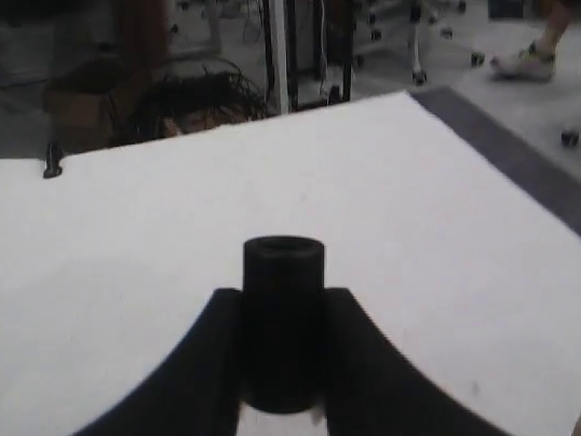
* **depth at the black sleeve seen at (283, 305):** 0.108 m
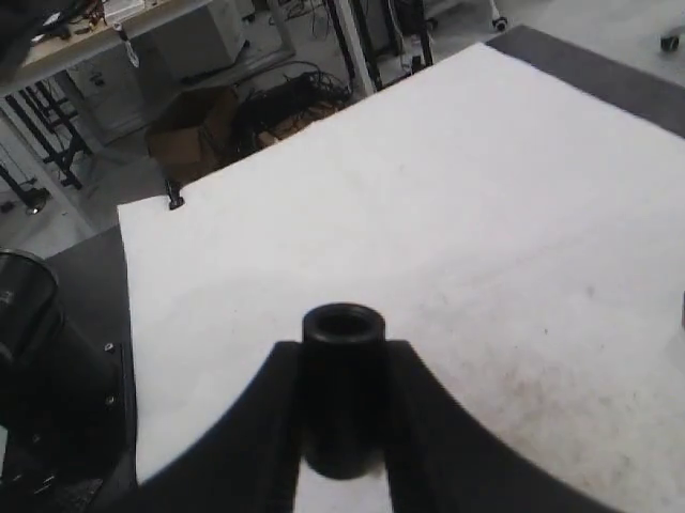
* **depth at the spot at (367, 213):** 0.608 m
